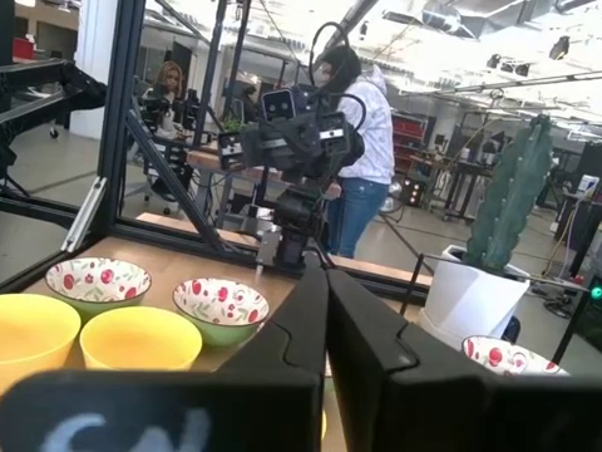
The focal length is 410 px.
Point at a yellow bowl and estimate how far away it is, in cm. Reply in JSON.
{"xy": [143, 338], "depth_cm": 46.9}
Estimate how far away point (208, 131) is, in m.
2.022
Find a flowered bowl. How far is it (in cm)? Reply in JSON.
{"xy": [102, 284], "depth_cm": 54.1}
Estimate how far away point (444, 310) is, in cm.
63.1
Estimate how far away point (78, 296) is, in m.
0.516
